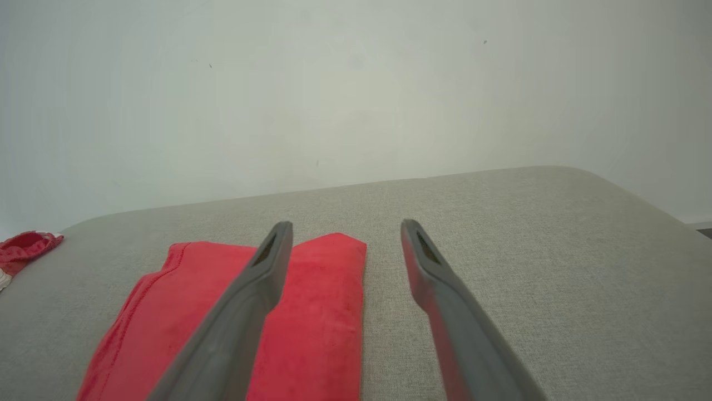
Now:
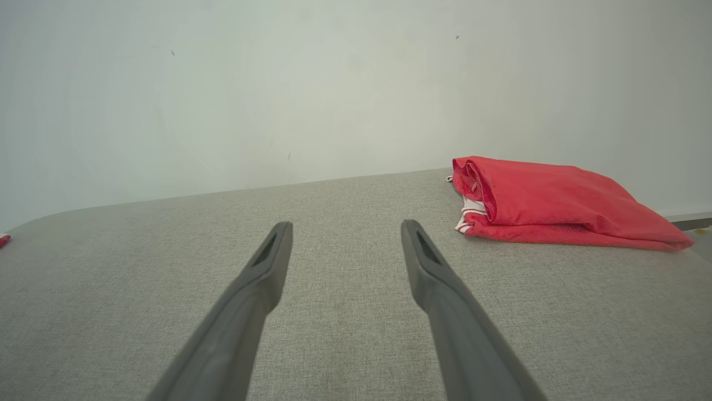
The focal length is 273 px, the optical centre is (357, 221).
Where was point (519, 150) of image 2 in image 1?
[548, 154]
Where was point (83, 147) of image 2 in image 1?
[126, 154]
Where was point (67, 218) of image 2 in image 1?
[114, 219]
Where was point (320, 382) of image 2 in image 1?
[363, 375]
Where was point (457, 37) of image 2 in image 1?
[485, 42]
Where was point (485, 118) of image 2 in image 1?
[514, 122]
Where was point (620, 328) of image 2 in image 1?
[661, 330]
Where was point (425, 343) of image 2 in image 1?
hidden
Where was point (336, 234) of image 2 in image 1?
[370, 235]
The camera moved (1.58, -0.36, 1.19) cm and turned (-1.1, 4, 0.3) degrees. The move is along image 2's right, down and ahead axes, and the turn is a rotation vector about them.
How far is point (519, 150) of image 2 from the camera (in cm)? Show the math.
In image 1: (548, 154)
Lens distortion: small
With the camera's turn undone = (548, 154) rotated by (1.1, -4, -0.3) degrees = (521, 151)
Parallax in x = 521 - 519 = 2 px, too small to triangulate
Depth ≈ 63.0 cm
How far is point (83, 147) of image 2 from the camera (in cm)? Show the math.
In image 1: (126, 154)
Lens distortion: too large to triangulate
Depth ≈ 62.9 cm
